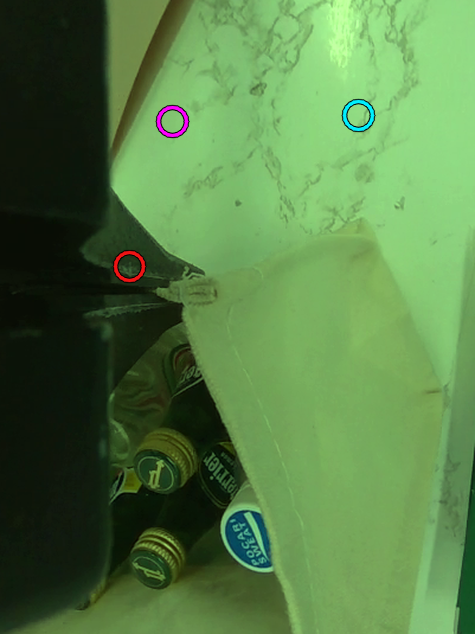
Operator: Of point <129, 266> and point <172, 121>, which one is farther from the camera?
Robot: Point <172, 121>.
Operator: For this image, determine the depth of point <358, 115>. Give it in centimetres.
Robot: 30.3 cm.
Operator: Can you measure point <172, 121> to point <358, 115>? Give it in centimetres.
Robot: 14.0 cm.
